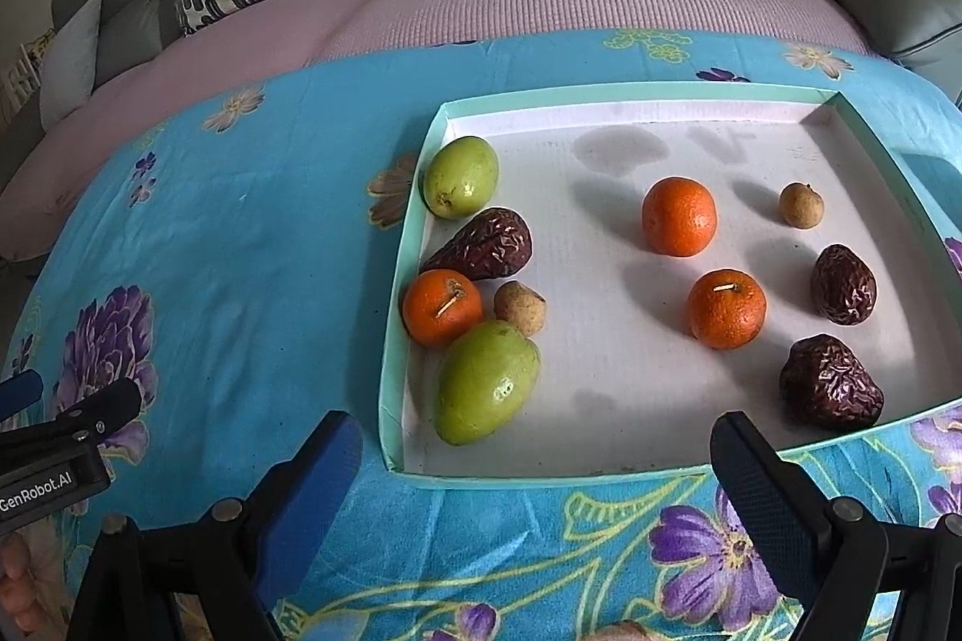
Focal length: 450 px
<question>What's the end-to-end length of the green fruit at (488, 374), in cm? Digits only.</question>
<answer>5.1</answer>
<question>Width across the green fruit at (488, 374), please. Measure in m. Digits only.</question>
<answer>0.035</answer>
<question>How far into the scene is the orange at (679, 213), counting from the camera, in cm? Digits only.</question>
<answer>19.5</answer>
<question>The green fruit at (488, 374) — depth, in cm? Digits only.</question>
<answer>16.3</answer>
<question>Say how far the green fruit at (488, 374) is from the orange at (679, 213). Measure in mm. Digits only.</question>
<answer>111</answer>
